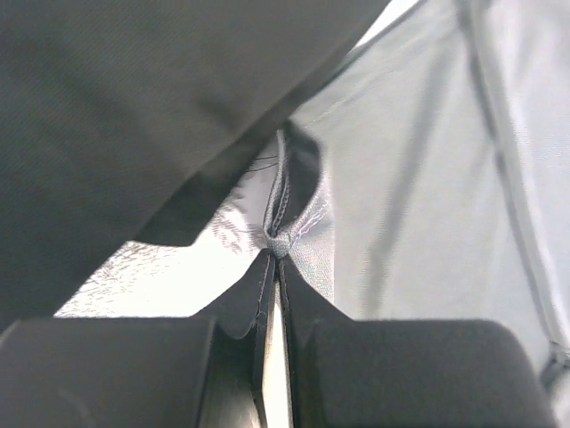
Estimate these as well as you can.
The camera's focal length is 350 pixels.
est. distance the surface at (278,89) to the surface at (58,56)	0.074 m.
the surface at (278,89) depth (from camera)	0.137 m.
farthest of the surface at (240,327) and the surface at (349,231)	The surface at (349,231).
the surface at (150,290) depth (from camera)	0.181 m.
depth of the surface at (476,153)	0.240 m.
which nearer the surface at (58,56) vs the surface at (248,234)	The surface at (58,56).
